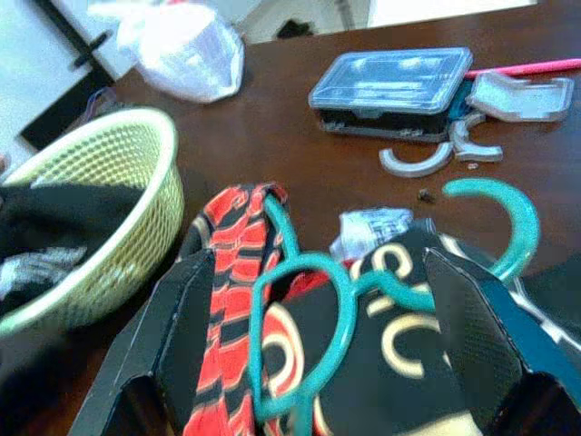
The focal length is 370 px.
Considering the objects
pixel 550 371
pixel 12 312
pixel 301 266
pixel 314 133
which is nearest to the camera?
pixel 550 371

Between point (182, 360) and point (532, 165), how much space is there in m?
0.334

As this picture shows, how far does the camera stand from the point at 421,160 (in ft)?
1.176

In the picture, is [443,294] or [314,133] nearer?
[443,294]

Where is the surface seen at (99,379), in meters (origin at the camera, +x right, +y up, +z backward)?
(-0.034, -0.030, -0.065)

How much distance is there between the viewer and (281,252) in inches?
10.24

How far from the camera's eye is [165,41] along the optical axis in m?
0.551

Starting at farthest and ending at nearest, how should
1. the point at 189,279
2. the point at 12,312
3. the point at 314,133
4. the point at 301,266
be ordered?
the point at 314,133 > the point at 12,312 > the point at 301,266 > the point at 189,279

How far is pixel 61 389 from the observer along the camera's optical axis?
35.5 centimetres

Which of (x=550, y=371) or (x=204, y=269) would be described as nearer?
(x=550, y=371)

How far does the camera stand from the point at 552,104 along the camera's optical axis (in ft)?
1.090

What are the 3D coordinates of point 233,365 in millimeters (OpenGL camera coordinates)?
(-30, -80, -190)

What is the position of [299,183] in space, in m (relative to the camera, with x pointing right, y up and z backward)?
(0.009, 0.033, -0.411)

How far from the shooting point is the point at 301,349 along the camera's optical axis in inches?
6.41

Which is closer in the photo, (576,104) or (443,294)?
(443,294)

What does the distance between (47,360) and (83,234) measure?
0.142m

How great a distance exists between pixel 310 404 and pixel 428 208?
23.0cm

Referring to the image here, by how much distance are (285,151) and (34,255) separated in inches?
11.34

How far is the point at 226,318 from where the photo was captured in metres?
0.223

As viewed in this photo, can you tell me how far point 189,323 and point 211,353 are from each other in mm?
139

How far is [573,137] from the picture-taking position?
0.310 m

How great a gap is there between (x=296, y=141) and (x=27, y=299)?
0.321 meters

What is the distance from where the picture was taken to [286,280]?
229mm
